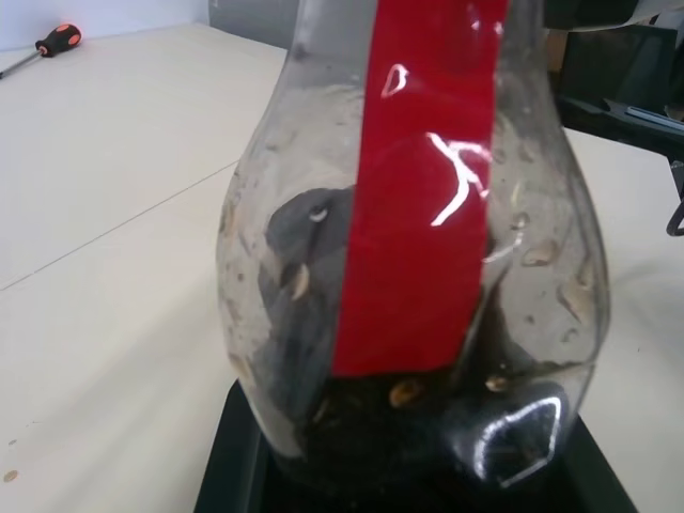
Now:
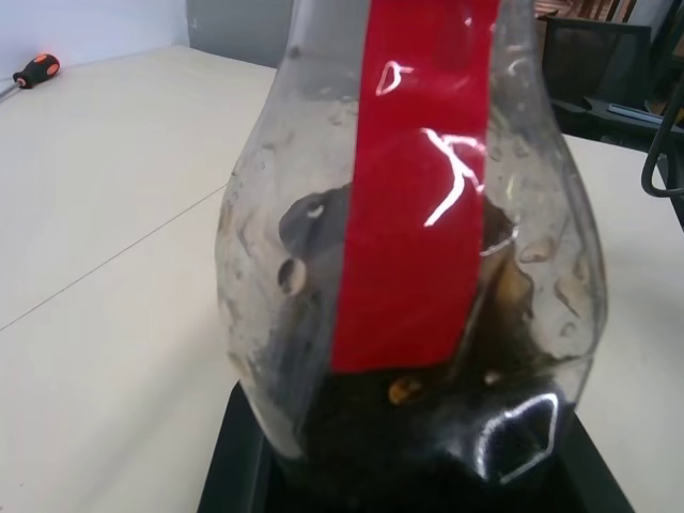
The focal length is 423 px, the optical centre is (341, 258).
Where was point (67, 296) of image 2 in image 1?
[85, 263]
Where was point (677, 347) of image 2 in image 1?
[682, 350]
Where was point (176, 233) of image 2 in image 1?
[193, 208]
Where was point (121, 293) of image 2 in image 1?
[137, 263]
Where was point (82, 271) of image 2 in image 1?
[100, 240]
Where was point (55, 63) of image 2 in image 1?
[76, 34]
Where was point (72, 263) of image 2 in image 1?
[89, 231]
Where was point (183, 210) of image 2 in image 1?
[199, 186]
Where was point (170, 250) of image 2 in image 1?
[186, 225]
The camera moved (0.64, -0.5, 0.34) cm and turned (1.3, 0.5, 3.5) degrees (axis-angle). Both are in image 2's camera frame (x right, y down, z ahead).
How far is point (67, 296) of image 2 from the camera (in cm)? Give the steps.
Same point in image 1: (85, 263)
Lens distortion: small
With the camera's turn undone = (85, 263) rotated by (-1.3, -0.5, -3.5) degrees = (81, 288)
Shift in x = 81 − 67 = 14 px
Pixels from centre = 81 − 341 = -260 px
Depth = (focal length × move right − pixels from centre × move ahead) / shift = (423 × 0.64 − (-260) × 0.34) / 14 = (270.72 − (-88.4)) / 14 = 359.12 / 14 = 25.7 cm
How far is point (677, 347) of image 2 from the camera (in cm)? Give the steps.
Same point in image 1: (682, 350)
Lens distortion: too large to triangulate
Estimated depth ≈ 27.0 cm
